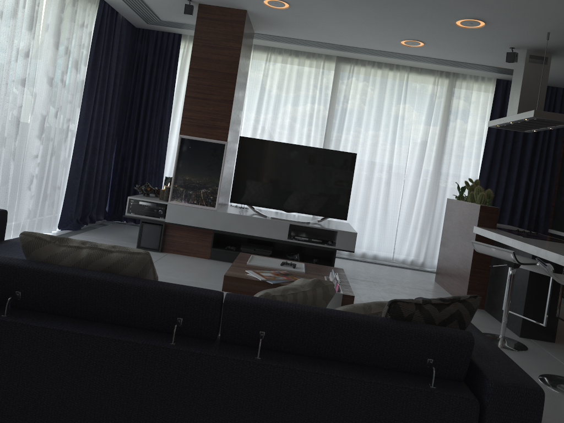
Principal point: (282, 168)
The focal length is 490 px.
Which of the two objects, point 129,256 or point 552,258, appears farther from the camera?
point 552,258

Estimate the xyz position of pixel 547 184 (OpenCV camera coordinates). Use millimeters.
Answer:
(3368, 205, 6178)

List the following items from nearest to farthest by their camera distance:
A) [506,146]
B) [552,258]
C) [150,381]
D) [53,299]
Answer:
[150,381], [53,299], [552,258], [506,146]

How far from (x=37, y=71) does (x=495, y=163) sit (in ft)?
17.5

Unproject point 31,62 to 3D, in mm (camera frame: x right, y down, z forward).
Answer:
(-2166, -911, 4199)

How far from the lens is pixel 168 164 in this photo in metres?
6.49

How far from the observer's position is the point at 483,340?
1854 millimetres

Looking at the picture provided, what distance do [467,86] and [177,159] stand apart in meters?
3.83

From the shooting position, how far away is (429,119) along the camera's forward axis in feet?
20.5

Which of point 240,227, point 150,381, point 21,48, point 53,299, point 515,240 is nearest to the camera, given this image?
point 150,381

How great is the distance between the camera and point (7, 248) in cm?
288

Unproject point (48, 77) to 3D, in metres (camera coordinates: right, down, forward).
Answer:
(-2.15, -0.84, 4.49)

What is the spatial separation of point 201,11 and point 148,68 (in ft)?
5.60

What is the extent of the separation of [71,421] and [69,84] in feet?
13.4

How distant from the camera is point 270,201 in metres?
5.06

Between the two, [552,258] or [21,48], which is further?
[21,48]

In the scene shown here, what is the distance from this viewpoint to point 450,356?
1.56m

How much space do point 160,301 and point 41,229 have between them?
12.4ft

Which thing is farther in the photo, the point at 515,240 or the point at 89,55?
the point at 89,55

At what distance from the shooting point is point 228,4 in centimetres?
483

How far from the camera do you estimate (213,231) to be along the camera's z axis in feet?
16.0

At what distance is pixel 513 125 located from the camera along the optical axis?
16.3 feet

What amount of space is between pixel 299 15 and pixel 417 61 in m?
1.85
